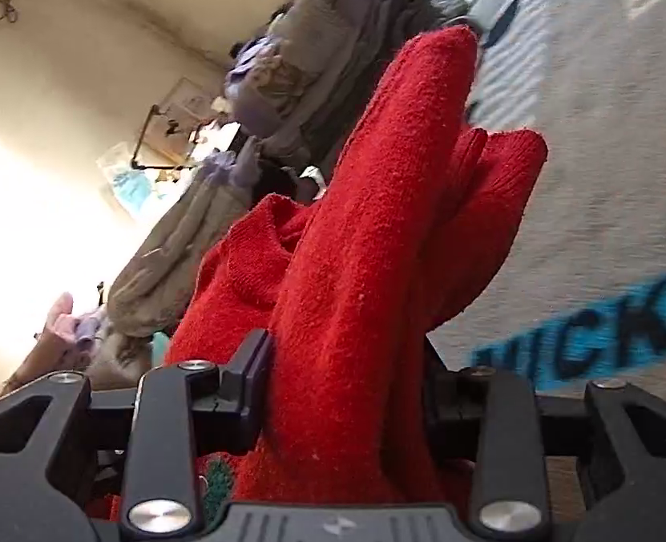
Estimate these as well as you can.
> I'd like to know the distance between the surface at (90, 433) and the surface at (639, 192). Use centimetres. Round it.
About 21 cm.
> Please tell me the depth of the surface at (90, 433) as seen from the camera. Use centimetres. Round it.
Looks like 8 cm.
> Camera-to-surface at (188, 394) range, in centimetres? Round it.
Somewhere near 9 cm.
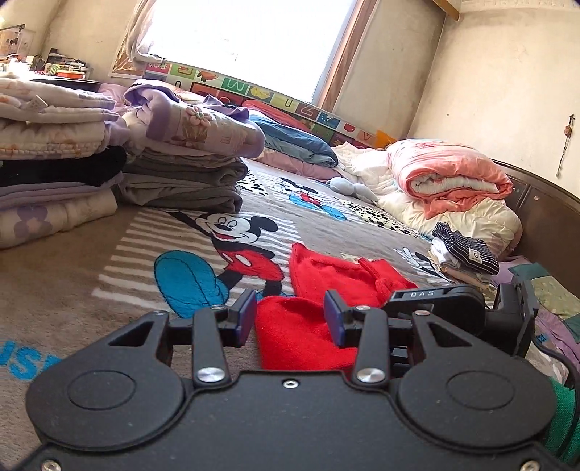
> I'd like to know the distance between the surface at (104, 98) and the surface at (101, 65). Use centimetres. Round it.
About 164 cm.
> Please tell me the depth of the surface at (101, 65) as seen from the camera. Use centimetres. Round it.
Looks like 116 cm.
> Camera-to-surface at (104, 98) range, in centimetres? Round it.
Somewhere near 24 cm.
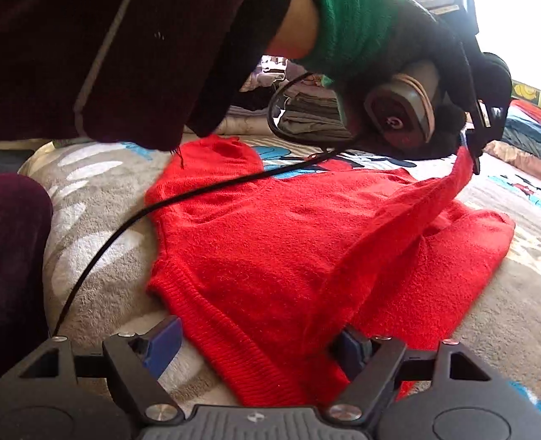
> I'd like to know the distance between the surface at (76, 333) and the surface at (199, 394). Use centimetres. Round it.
About 9 cm.
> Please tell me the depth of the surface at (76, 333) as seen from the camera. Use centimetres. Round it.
Looks like 15 cm.
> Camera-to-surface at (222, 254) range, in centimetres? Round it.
Somewhere near 21 cm.
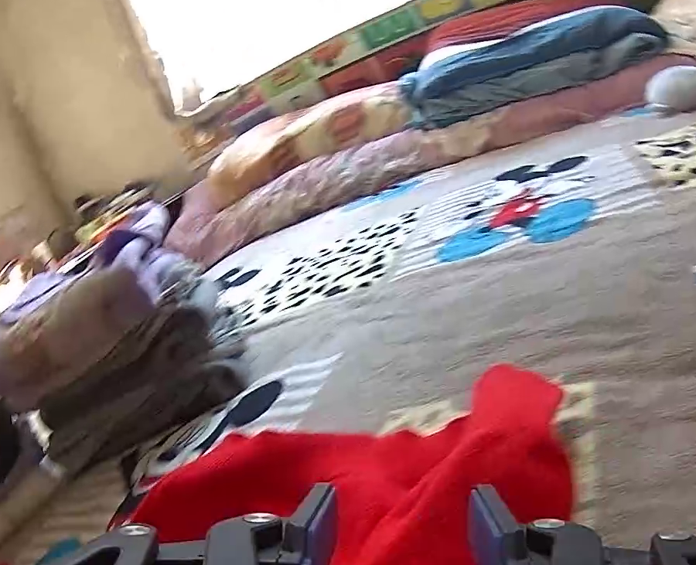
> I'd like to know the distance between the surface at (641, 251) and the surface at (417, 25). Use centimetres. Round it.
About 130 cm.
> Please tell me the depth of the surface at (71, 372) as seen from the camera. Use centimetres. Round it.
Looks like 52 cm.
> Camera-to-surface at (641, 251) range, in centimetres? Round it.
Somewhere near 42 cm.
